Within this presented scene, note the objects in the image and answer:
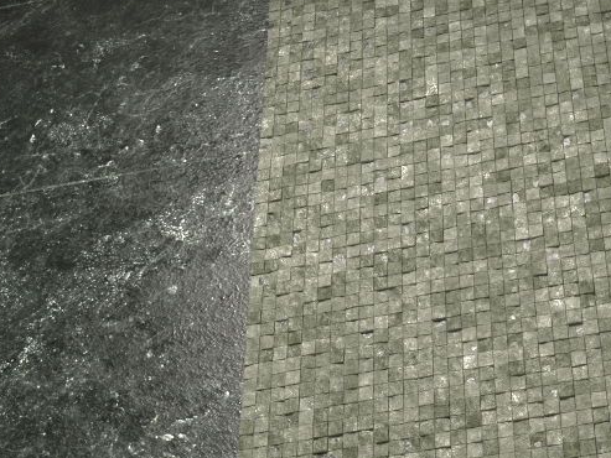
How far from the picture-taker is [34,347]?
171cm

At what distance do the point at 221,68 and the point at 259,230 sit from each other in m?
0.35

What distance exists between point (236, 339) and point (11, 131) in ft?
2.04

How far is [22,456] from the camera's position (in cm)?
162

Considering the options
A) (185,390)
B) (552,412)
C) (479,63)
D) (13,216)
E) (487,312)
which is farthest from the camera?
(13,216)

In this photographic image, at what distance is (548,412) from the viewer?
1333mm

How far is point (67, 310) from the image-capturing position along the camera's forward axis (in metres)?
1.73

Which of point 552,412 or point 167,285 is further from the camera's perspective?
point 167,285

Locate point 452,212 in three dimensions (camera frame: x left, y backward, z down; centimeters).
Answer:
(-21, -155, -2)

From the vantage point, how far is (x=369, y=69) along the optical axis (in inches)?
69.1

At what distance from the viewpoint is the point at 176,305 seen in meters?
1.65

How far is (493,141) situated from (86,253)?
2.09 feet

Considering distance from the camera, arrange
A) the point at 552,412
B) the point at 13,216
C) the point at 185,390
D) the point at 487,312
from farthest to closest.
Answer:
the point at 13,216 → the point at 185,390 → the point at 487,312 → the point at 552,412

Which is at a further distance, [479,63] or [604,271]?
[479,63]

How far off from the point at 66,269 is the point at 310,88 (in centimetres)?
45

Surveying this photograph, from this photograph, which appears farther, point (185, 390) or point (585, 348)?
point (185, 390)

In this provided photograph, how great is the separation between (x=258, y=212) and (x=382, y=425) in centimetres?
42

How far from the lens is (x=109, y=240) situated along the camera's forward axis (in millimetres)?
1767

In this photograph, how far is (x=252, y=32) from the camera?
6.22ft

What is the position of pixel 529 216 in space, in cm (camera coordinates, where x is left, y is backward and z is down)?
(-31, -149, -2)

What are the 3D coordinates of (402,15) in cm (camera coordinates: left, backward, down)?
(-16, -179, -35)

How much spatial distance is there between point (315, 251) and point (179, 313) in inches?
8.3

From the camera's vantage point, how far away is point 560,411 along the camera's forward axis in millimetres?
1330
